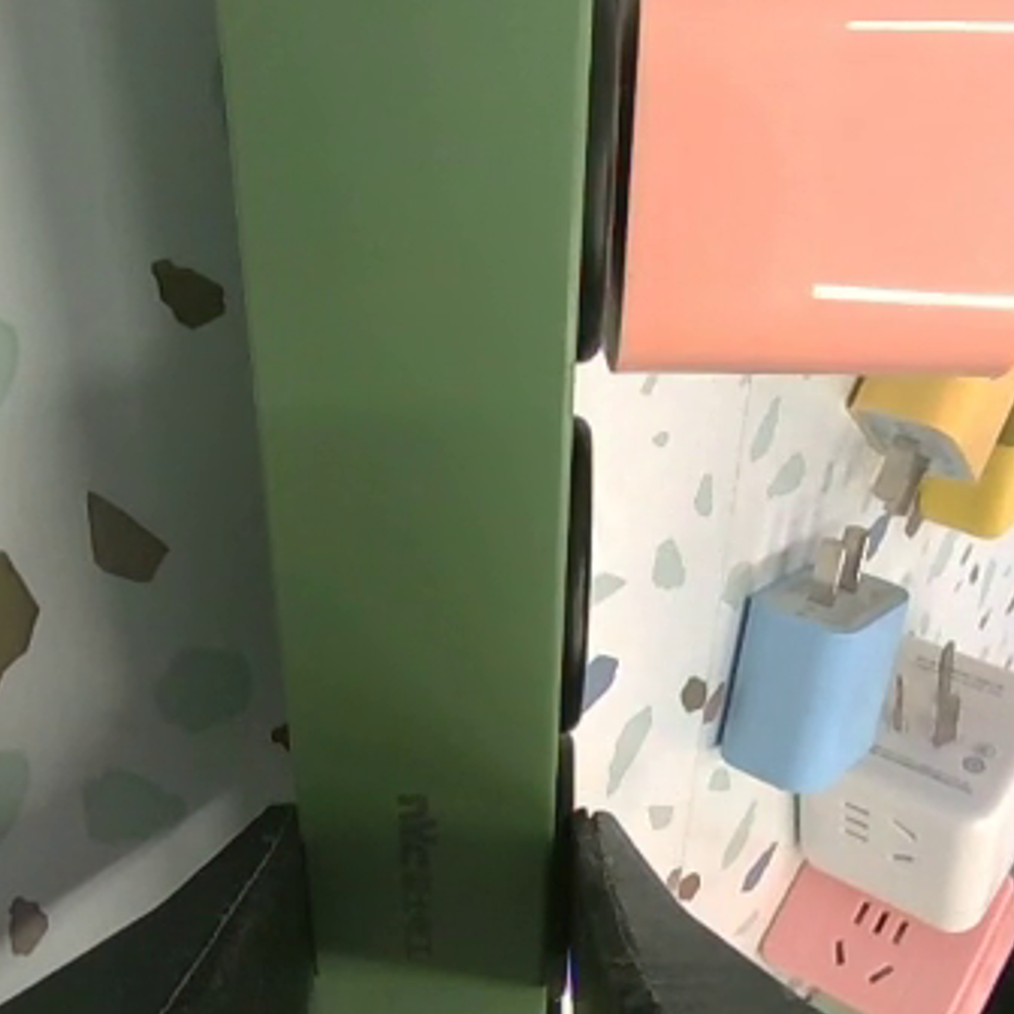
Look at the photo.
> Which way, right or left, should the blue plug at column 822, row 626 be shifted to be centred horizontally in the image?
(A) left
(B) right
(A) left
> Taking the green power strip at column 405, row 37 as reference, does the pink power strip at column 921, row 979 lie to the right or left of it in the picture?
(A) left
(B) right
(B) right
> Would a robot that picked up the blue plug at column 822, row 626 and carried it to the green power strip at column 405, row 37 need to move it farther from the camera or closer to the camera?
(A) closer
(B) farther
(A) closer
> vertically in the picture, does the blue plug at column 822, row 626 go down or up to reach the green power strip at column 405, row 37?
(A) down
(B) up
(B) up
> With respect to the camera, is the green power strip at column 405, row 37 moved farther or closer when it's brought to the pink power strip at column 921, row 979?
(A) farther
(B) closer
(A) farther
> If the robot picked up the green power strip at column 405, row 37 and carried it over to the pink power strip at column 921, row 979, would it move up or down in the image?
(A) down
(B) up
(A) down
